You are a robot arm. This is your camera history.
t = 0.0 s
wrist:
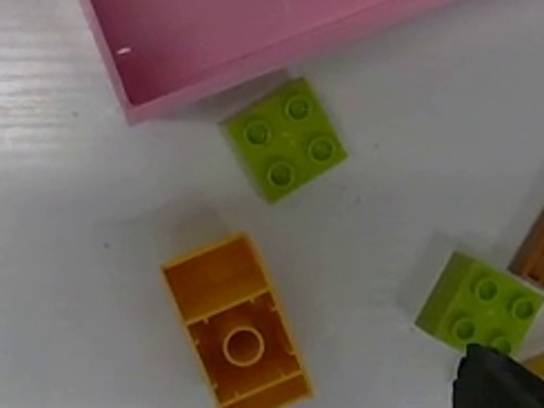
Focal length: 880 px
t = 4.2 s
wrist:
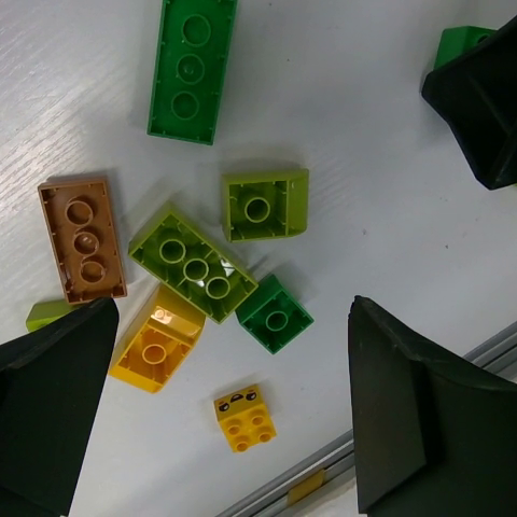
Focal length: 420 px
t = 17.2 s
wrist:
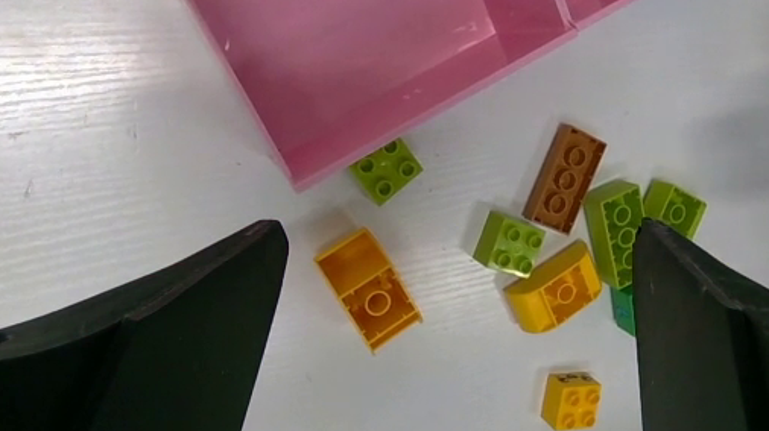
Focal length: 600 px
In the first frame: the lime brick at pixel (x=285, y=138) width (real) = 1.2 inches
